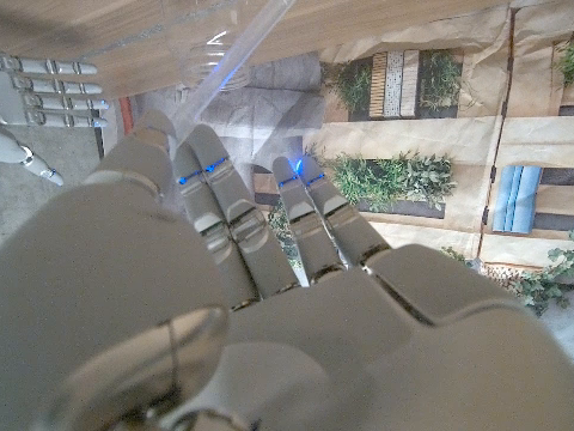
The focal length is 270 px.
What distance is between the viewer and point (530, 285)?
1.772 feet

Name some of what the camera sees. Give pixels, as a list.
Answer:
- pipette (250, 43)

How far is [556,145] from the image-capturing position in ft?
1.617

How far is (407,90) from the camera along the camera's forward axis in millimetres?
558

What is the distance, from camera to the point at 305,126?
2.099 feet

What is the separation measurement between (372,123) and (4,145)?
24.02 inches

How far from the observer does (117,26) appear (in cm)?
43.3

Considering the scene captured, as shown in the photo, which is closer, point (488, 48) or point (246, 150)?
point (488, 48)

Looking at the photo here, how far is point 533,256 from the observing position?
1.742 ft

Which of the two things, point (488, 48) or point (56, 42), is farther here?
point (488, 48)

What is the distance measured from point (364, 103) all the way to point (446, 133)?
17.3 cm

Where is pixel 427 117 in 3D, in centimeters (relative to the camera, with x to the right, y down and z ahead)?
(28.4, -18.1, 55.5)

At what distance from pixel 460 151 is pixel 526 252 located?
0.220 m

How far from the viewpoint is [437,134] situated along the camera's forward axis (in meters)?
0.554

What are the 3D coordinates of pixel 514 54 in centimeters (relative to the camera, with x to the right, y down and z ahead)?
(40.6, -26.4, 49.6)

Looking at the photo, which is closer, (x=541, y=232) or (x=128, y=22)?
(x=128, y=22)

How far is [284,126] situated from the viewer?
68.6cm

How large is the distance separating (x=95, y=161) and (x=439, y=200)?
3.446 feet
